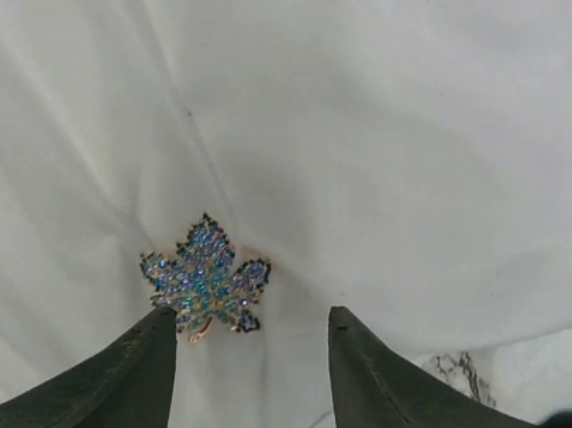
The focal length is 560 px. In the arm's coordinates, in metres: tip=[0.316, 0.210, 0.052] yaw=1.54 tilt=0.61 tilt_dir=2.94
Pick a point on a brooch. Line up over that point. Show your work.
Brooch: pixel (195, 283)
Where the gripper would land: (242, 283)
Gap right in the image ≈ -0.015 m
Gap up in the image ≈ 0.002 m
Image right, in the arm's axes = (cos(yaw), sin(yaw)) = (cos(1.54), sin(1.54)) = (0.031, 1.000)
Image up, in the arm's axes = (-sin(yaw), cos(yaw)) = (-1.000, 0.031)
Move = gap right × image right + gap up × image up = -0.015 × (0.031, 1.000) + 0.002 × (-1.000, 0.031) = (-0.002, -0.015) m
Goal = tip + move = (0.316, 0.210) + (-0.002, -0.015) = (0.314, 0.195) m
Length of the move = √((-0.002)² + (-0.015)²) = 0.015 m
Lined up before the move (within 0.02 m)? 0.015 < 0.02, so yes
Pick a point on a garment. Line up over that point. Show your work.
Garment: pixel (448, 111)
Where the gripper would land: (242, 283)
Gap right in the image ≈ 0.067 m
Gap up in the image ≈ 0.053 m
Image right, in the arm's axes = (cos(yaw), sin(yaw)) = (cos(1.54), sin(1.54)) = (0.031, 1.000)
Image up, in the arm's axes = (-sin(yaw), cos(yaw)) = (-1.000, 0.031)
Move = gap right × image right + gap up × image up = 0.067 × (0.031, 1.000) + 0.053 × (-1.000, 0.031) = (-0.051, 0.069) m
Goal = tip + move = (0.316, 0.210) + (-0.051, 0.069) = (0.265, 0.279) m
Length of the move = √((-0.051)² + 0.069²) = 0.086 m
Lined up before the move (within 0.02 m)? 0.086 ≥ 0.02, so no
